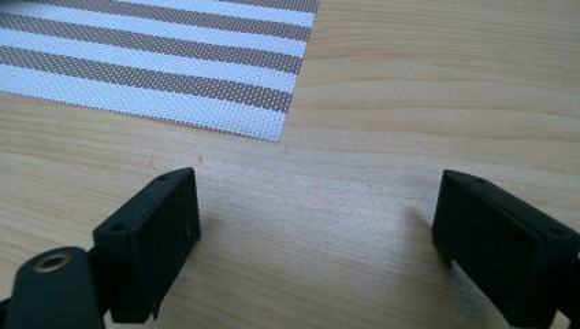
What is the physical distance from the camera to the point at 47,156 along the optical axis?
0.117 meters

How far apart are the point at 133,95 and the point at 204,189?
0.059m

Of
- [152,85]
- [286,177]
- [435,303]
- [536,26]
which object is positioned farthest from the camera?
[536,26]

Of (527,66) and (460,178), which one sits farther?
(527,66)

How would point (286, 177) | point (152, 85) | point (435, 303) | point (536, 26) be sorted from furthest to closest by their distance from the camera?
point (536, 26) > point (152, 85) > point (286, 177) > point (435, 303)

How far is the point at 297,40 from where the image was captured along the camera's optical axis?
0.482 ft

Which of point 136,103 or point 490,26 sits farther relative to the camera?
point 490,26

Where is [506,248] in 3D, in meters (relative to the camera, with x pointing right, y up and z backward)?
(0.048, -0.018, -0.065)

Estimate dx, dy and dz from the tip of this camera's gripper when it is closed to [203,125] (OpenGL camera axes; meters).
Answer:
(-0.045, 0.025, -0.011)

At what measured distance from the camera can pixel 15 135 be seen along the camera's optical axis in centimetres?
12.2

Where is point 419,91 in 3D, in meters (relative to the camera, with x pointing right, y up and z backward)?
(0.059, 0.033, -0.133)

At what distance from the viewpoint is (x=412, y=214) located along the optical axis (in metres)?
0.106

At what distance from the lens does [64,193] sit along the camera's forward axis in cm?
11.0

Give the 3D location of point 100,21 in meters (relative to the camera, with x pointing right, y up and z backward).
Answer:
(-0.099, 0.076, -0.155)

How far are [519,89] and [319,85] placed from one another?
9.1 cm

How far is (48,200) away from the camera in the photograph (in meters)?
0.108

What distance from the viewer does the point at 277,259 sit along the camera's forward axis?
0.323 feet

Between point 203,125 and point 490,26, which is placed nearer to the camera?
point 203,125

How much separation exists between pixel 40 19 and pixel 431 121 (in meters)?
0.202

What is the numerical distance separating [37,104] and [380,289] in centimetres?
15.8

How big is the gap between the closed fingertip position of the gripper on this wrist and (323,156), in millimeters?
13

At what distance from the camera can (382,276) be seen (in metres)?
0.096

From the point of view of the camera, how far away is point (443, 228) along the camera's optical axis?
88 millimetres

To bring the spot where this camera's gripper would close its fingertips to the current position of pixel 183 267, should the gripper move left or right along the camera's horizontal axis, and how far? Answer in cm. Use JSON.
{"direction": "left", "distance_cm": 4.3}

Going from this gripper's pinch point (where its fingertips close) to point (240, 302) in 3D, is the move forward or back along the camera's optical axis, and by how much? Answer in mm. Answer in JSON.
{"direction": "back", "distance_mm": 20}

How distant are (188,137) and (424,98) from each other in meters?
0.103
